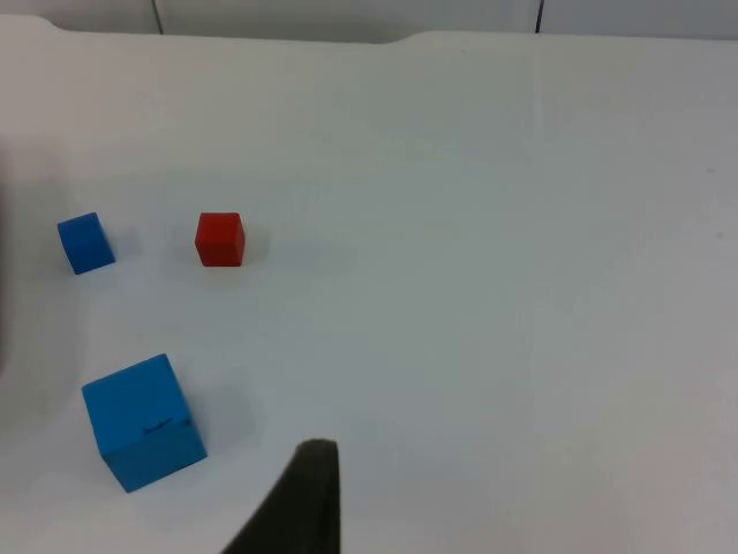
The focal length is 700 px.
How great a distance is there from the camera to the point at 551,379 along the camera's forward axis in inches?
17.71

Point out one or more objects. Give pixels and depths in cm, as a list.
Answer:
- small blue cube [84, 242]: 50.6 cm
- red cube [218, 238]: 50.3 cm
- big blue cube [143, 421]: 38.5 cm

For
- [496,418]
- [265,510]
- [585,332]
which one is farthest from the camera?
[585,332]

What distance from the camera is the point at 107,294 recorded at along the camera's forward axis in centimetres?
50.8

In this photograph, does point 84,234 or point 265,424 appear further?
point 84,234

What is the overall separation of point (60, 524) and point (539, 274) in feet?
1.139

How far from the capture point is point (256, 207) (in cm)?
56.3

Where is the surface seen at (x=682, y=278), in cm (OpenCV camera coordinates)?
(22.2, -1.3, 50.1)

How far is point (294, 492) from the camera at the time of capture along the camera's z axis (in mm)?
96

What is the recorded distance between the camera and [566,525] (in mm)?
388

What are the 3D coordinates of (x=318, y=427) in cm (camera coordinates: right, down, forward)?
(-3.0, 8.0, 43.2)

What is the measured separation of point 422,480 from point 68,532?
200 mm

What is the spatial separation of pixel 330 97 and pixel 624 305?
33.3 cm

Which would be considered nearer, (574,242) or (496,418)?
(496,418)

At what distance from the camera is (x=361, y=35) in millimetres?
765

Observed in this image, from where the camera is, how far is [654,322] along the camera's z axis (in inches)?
18.77

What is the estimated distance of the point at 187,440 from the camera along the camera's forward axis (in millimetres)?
400

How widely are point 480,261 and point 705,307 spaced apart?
155 mm
